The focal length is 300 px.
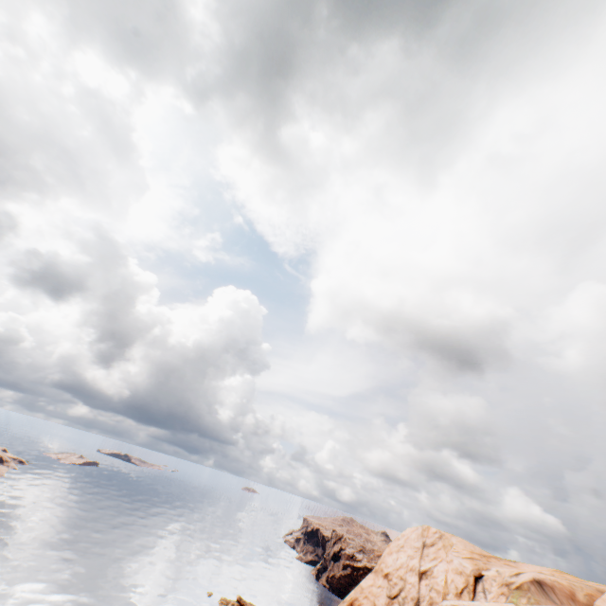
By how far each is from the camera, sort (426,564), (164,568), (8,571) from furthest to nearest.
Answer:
(164,568)
(8,571)
(426,564)

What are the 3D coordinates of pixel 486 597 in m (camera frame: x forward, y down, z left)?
(33.03, 32.15, -19.97)

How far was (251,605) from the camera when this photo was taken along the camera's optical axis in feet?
228

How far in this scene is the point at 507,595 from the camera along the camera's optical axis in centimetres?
3031

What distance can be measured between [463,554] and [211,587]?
66.7 metres

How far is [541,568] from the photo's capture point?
3909cm

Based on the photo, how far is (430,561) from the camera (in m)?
46.2

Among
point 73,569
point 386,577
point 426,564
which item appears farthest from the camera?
point 73,569

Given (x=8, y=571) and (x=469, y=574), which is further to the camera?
(x=8, y=571)

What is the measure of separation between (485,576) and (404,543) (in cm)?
1957

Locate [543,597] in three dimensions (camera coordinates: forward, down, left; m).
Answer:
(28.69, 27.84, -22.73)

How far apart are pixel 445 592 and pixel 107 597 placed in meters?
62.2

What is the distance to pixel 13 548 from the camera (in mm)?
65188

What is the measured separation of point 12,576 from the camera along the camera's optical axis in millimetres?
55844

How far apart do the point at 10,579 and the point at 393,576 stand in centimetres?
6799

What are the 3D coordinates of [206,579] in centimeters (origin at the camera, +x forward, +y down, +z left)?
(7794, 7124, 2472)

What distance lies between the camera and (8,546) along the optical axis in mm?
65250

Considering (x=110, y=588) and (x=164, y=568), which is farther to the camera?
(x=164, y=568)

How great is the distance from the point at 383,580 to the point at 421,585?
8.05 metres

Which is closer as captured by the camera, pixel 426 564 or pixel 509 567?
pixel 509 567

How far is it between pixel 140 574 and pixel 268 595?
33210 millimetres

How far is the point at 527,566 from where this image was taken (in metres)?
40.4

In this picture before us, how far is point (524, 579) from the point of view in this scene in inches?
1209
